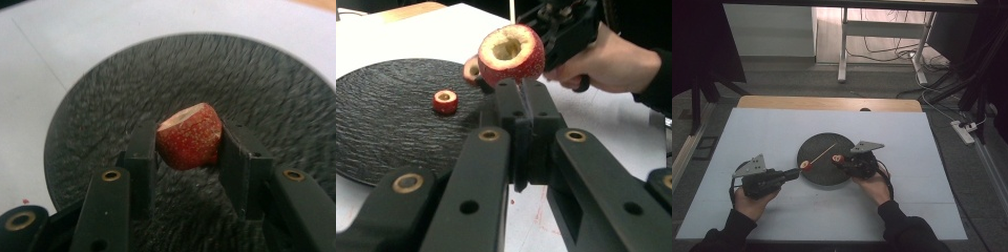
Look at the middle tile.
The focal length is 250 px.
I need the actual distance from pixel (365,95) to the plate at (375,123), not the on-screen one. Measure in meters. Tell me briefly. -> A straight line from pixel (365,95) to the plate at (375,123) would be 0.046 meters long.
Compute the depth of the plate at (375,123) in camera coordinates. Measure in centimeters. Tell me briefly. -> The range from the camera to the plate at (375,123) is 24.2 centimeters.
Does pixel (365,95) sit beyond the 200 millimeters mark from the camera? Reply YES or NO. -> YES
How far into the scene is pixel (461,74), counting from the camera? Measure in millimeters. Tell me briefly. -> Relative to the camera, pixel (461,74) sits at a depth of 326 millimeters.
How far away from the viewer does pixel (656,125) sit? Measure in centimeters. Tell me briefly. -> The range from the camera to pixel (656,125) is 35.4 centimeters.
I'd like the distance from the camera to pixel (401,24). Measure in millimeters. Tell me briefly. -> Measured from the camera, pixel (401,24) is 469 millimeters away.
